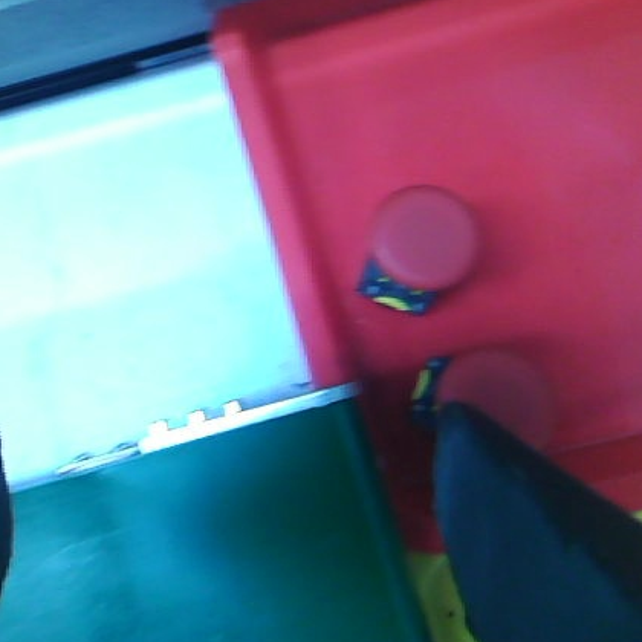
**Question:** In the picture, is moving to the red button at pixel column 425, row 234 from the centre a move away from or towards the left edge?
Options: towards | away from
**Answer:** away from

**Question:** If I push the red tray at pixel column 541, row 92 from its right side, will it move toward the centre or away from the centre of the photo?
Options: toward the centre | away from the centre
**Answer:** toward the centre

